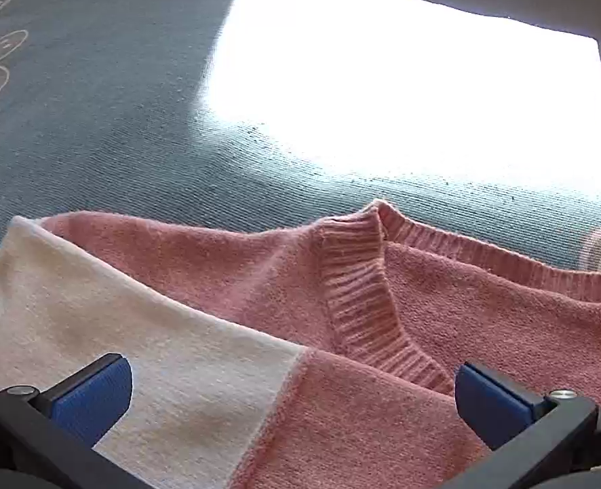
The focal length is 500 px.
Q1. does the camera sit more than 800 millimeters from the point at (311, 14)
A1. No.

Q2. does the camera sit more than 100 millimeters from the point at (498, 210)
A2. Yes.

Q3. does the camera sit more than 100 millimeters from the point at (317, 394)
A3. Yes.

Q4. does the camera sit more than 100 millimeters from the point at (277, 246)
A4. Yes.

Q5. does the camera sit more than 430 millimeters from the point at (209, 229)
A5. No.

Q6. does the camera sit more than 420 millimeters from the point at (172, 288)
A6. No.

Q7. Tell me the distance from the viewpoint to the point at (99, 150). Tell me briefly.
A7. Estimated at 266 millimeters.

